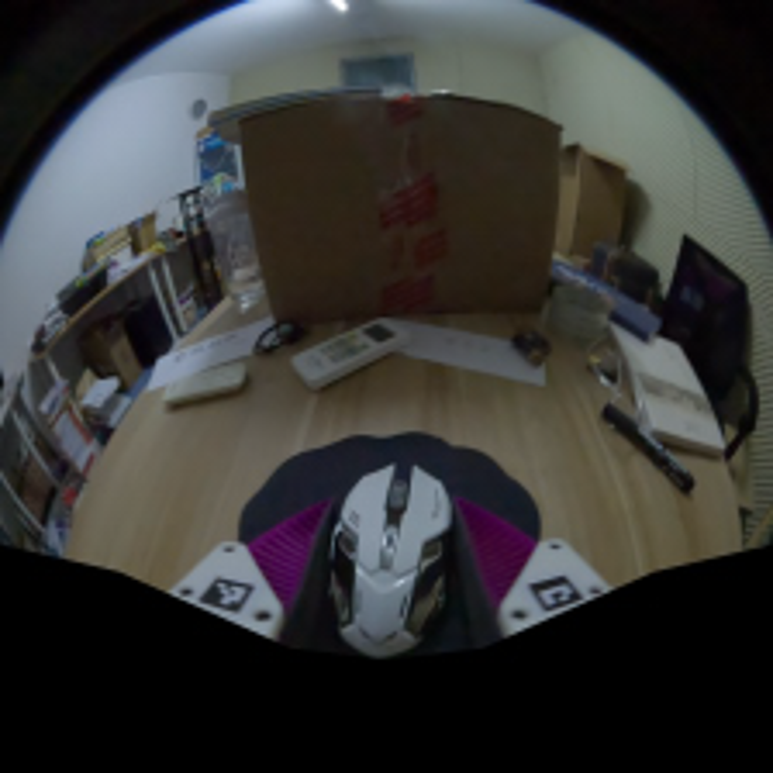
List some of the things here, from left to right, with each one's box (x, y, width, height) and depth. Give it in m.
- white paper sheet: [148, 317, 125, 73], 0.395 m
- white remote control: [162, 362, 83, 45], 0.310 m
- cardboard box: [238, 97, 321, 224], 0.310 m
- white remote control: [290, 317, 121, 73], 0.328 m
- white paper sheet: [393, 321, 152, 65], 0.349 m
- cardboard box: [556, 145, 72, 114], 1.220 m

